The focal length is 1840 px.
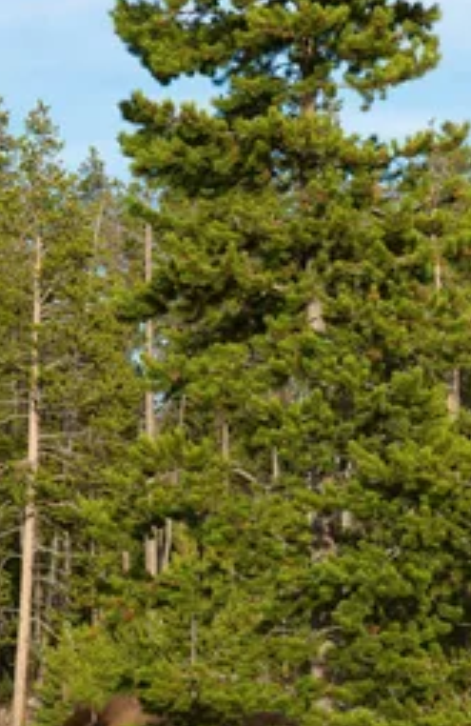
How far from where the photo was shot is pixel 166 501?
21.3 meters

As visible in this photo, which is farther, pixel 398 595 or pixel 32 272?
pixel 32 272

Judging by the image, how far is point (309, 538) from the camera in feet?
69.4

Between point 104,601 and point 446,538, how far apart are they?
4.01 metres

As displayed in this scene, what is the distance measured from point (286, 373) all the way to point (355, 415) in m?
0.93

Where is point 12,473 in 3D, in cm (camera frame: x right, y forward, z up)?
(-631, 5283, -312)

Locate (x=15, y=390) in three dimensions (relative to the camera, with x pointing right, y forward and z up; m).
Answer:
(-6.15, 52.09, -0.76)

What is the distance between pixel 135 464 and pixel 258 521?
164 centimetres

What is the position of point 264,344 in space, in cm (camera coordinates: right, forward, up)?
(34, 2160, 22)

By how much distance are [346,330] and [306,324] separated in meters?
0.54

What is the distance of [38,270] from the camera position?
5090cm

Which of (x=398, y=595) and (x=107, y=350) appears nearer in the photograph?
(x=398, y=595)

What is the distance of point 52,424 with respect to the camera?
5621 cm

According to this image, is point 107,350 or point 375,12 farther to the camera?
point 107,350

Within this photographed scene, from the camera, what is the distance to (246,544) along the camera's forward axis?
69.3 feet

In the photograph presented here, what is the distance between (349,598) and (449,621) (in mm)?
1316

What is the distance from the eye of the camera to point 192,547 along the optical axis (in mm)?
22551

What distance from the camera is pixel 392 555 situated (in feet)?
68.7

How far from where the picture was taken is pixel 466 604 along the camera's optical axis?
21.8m

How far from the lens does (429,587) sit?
20.9 meters

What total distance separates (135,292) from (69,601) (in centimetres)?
3699
